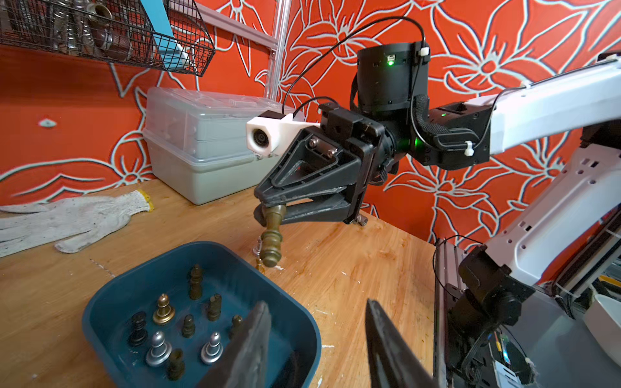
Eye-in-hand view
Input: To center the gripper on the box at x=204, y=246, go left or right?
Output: Left, no doubt.
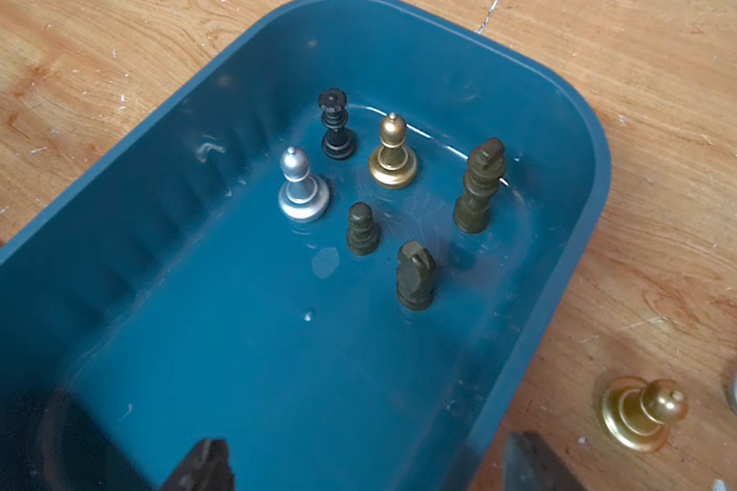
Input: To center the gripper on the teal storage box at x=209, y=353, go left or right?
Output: Left, no doubt.
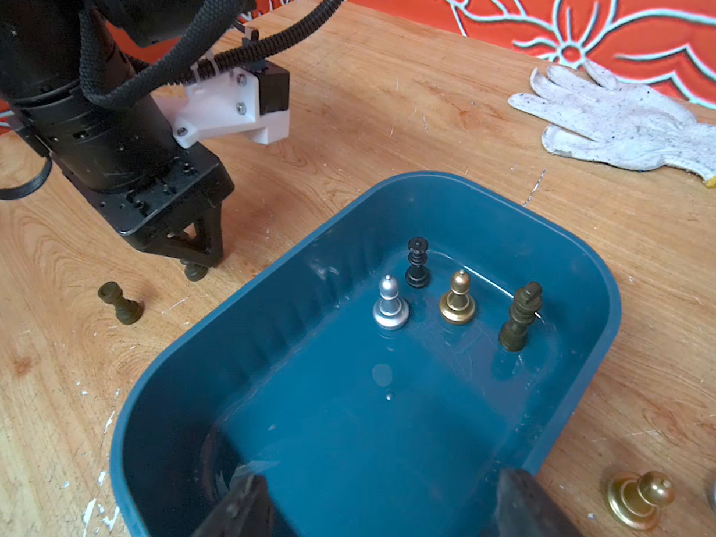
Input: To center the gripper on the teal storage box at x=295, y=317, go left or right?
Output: Left, no doubt.
